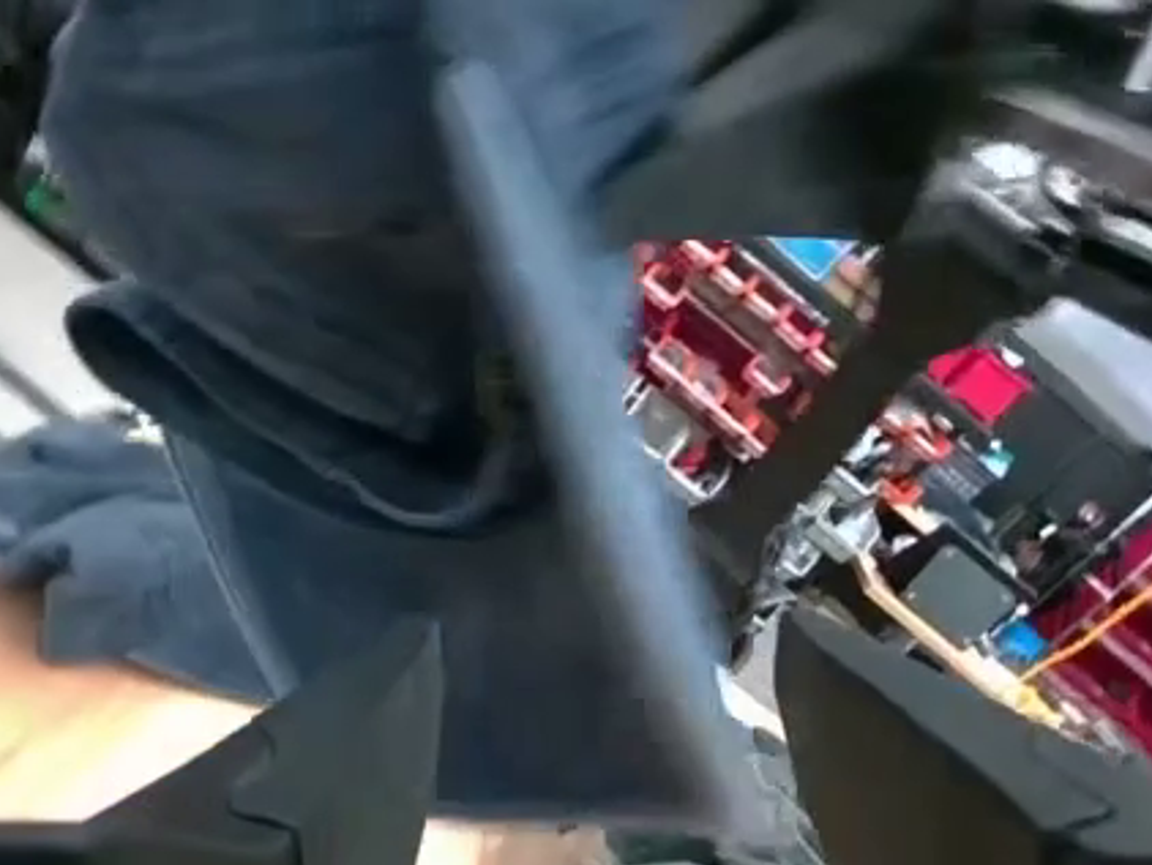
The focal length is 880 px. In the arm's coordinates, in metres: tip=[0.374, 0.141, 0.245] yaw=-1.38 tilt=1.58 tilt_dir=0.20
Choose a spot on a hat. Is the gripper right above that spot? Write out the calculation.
Hat: pixel (282, 326)
Going straight down, the gripper lands: below the image
Error right in the image ≈ -0.061 m
Error up in the image ≈ 0.069 m
Image right, in the arm's axes = (cos(yaw), sin(yaw)) = (cos(-1.38), sin(-1.38)) = (0.190, -0.982)
Image up, in the arm's axes = (-sin(yaw), cos(yaw)) = (0.982, 0.190)
Move = error right × image right + error up × image up = -0.061 × (0.190, -0.982) + 0.069 × (0.982, 0.190) = (0.056, 0.073) m
Goal = tip + move = (0.374, 0.141) + (0.056, 0.073) = (0.430, 0.214) m
Distance to move = √(0.056² + 0.073²) = 0.092 m
Lined up (within 0.02 m)? 0.092 ≥ 0.02, so no
